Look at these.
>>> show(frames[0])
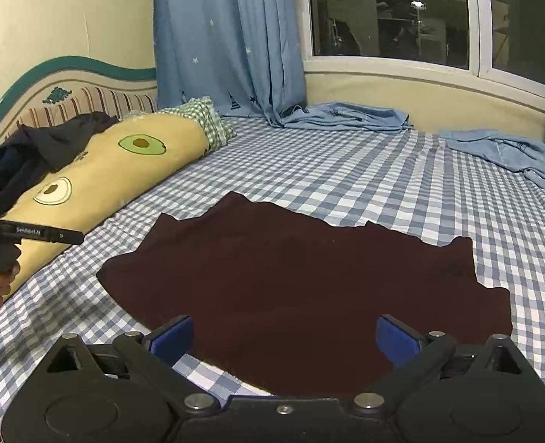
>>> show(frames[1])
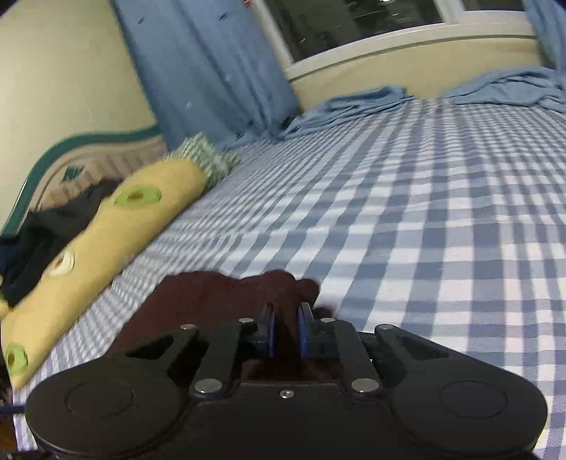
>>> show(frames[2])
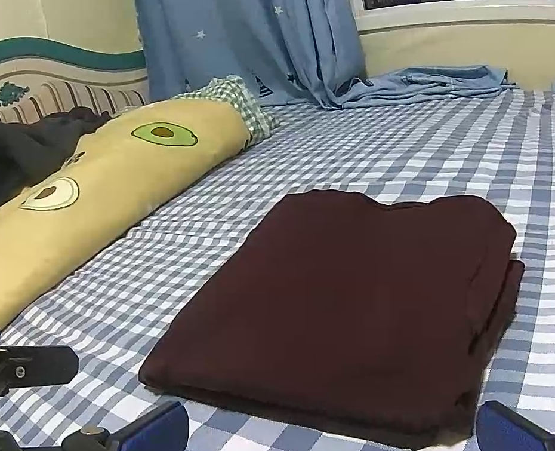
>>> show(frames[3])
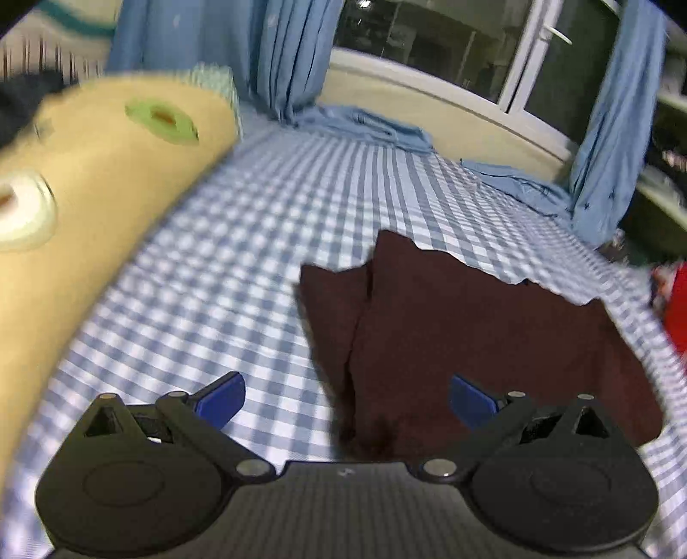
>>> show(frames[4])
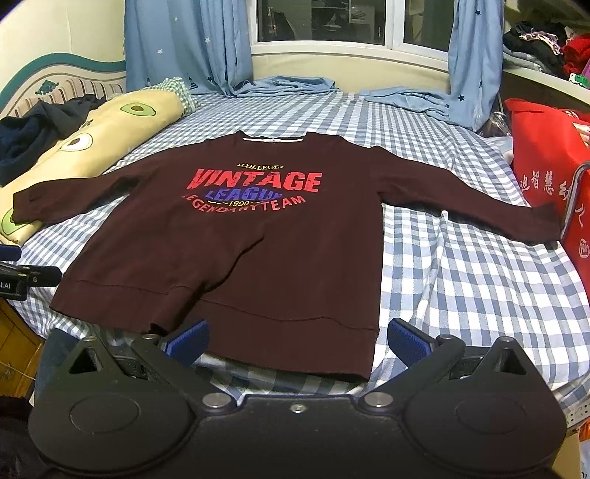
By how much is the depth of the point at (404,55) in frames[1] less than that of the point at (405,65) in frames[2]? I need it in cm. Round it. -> 59 centimeters
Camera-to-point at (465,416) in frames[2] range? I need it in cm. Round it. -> 24 centimeters
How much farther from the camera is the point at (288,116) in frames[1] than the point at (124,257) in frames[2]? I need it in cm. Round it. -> 39 centimeters
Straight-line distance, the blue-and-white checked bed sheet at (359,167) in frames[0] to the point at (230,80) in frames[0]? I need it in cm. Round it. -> 94 centimeters
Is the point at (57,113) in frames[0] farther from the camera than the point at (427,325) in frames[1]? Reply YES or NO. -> YES
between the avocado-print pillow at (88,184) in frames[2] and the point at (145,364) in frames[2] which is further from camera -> the avocado-print pillow at (88,184) in frames[2]
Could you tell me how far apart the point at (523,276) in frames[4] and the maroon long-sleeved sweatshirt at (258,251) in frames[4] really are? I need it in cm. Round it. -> 43 centimeters
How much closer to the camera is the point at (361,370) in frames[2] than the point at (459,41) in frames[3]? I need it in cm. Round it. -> 66 centimeters
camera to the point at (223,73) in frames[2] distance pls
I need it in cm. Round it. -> 168 centimeters
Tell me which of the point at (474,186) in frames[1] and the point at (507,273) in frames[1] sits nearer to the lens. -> the point at (507,273) in frames[1]
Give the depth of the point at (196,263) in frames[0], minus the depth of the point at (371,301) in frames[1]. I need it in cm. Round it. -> 22 centimeters
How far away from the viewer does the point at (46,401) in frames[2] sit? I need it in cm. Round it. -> 38 centimeters
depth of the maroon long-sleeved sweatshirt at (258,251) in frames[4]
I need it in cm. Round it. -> 38 centimeters
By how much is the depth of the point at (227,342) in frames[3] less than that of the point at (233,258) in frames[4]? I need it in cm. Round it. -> 9 centimeters
